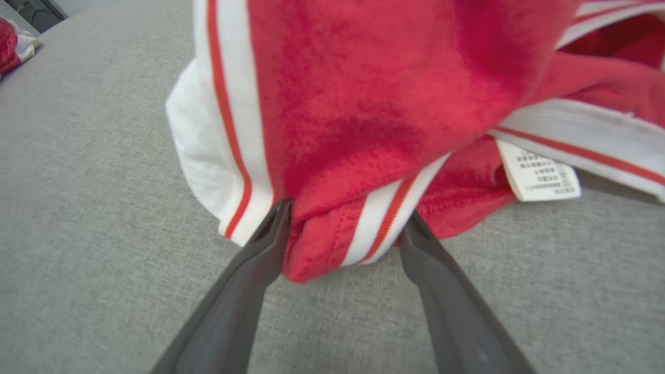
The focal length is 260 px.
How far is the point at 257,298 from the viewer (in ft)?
0.247

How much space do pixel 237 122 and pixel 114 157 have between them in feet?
0.452

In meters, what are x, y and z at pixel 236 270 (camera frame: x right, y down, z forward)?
(-0.027, 0.024, 0.074)

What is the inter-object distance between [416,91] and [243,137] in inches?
2.13

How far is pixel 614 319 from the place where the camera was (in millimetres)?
84

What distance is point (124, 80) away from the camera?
205 mm

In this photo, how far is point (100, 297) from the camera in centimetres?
12.0

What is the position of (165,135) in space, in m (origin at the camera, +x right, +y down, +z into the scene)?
(-0.105, -0.033, 0.162)

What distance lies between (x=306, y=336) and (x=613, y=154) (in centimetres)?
12.9

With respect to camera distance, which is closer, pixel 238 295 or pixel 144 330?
pixel 238 295

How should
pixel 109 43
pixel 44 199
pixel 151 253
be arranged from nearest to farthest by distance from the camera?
1. pixel 151 253
2. pixel 44 199
3. pixel 109 43

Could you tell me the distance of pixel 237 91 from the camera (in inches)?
2.93

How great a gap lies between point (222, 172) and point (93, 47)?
0.942ft

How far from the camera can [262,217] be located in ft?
0.353

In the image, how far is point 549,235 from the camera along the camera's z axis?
0.100 m

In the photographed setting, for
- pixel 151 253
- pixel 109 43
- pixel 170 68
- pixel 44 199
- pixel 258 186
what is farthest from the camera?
pixel 109 43

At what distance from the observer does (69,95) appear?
0.694 feet

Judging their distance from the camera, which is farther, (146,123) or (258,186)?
(146,123)

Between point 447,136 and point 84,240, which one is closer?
point 447,136

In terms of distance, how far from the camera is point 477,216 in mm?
104

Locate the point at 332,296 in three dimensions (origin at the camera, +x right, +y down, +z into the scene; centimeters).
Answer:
(0.0, 4.4, 10.3)

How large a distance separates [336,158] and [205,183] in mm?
61

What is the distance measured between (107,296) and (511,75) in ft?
0.611
